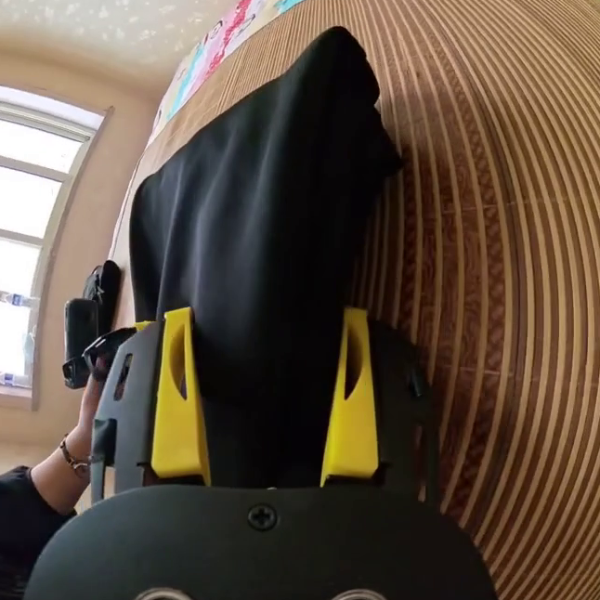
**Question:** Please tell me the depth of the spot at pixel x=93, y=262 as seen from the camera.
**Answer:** 1.198 m

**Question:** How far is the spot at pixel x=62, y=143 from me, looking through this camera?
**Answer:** 1.113 m

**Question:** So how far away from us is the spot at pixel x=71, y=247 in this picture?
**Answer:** 1.103 m

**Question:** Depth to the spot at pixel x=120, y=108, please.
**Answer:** 1.195 m

